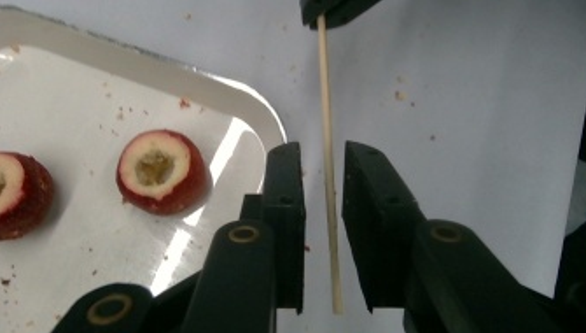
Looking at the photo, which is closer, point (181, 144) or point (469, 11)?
point (181, 144)

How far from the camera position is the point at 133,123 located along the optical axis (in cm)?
15.4

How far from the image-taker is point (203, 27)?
0.170 metres

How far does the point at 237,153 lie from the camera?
0.505 feet

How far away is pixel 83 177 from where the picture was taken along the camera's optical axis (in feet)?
0.484

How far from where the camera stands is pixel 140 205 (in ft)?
0.429

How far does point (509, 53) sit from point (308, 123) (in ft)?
0.328

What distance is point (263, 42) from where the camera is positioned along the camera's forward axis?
6.69 inches

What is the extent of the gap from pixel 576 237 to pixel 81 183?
298 mm

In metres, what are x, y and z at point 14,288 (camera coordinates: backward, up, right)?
(-0.137, -0.044, -0.102)

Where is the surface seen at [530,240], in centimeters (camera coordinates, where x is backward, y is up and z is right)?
(-15.5, -3.0, 9.5)

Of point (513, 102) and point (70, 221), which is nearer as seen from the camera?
point (70, 221)

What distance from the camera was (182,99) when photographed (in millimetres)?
157

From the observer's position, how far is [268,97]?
16.4 cm

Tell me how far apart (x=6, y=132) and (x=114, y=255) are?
0.227ft

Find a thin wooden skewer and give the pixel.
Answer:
(326, 118)

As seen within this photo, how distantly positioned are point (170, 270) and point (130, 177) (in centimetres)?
3.9

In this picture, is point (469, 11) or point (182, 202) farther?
point (469, 11)
